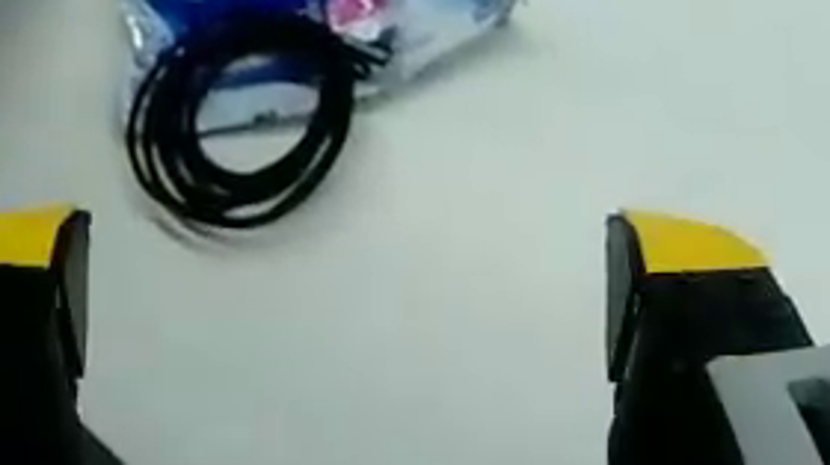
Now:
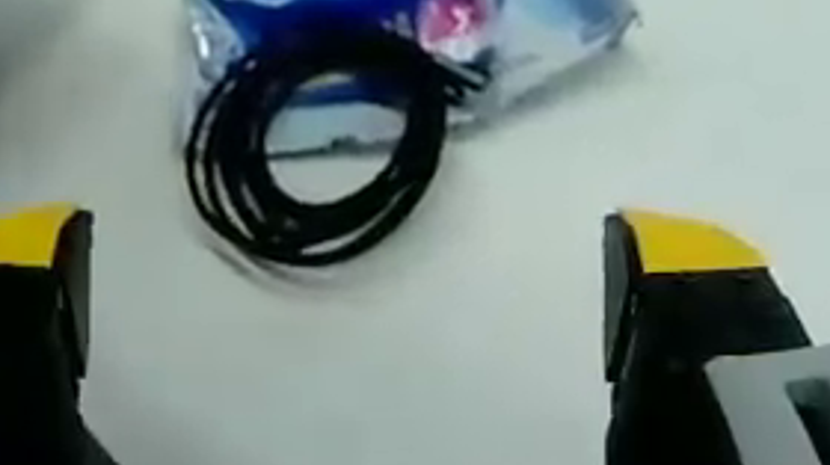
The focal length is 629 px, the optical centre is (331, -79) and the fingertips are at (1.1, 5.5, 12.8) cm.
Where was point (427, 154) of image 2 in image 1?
[338, 125]
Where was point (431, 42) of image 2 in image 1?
[340, 25]
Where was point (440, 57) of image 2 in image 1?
[348, 38]
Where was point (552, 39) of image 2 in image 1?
[448, 20]
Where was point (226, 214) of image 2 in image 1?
[164, 186]
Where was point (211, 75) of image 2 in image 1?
[145, 63]
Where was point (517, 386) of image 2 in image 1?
[435, 350]
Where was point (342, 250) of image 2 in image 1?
[264, 214]
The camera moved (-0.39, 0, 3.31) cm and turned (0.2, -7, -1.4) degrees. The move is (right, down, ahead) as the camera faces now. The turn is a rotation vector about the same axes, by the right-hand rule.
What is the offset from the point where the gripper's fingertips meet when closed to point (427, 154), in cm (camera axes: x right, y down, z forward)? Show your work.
In image 1: (338, 125)
Lens distortion: too large to triangulate
Depth by eye ≈ 21.7 cm
Right of the camera ≈ 3.5 cm
Down from the camera ≈ 8.5 cm
Offset = (right, down, depth) - fingertips = (3.5, 8.5, 21.7) - (1.1, 5.5, 12.8) = (2.4, 3.0, 8.9) cm
Would closing now pinch that exact spot? no
